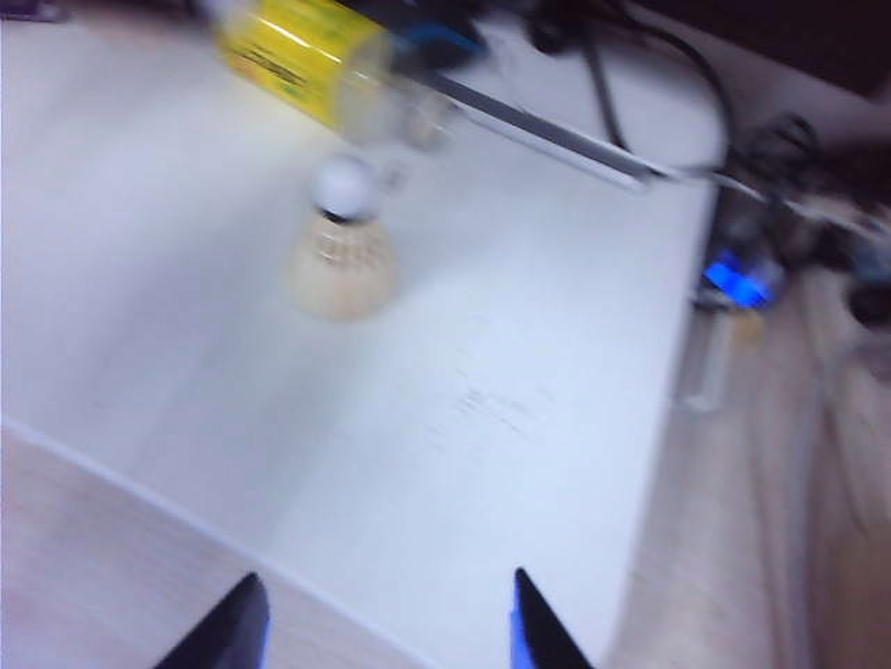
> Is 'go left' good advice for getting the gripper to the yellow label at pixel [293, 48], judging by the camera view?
Yes.
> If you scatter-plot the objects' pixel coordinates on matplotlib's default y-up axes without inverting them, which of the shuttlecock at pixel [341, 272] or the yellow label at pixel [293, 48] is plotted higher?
The shuttlecock.
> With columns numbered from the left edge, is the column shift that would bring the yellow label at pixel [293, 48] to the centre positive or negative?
Positive.
